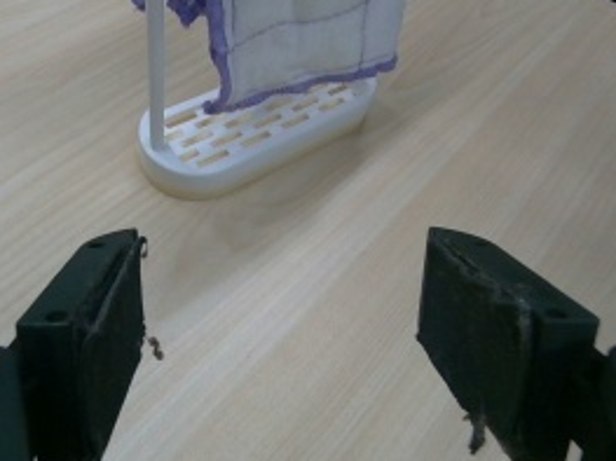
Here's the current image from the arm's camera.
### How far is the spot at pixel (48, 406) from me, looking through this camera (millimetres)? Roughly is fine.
That's 67 millimetres.

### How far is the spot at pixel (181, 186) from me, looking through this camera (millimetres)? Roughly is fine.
That's 280 millimetres.

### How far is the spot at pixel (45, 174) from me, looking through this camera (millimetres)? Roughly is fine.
That's 280 millimetres.

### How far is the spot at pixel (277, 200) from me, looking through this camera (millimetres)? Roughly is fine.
That's 306 millimetres.

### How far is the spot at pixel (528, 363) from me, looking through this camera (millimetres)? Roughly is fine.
That's 75 millimetres.

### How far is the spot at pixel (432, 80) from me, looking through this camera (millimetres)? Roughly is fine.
That's 398 millimetres.

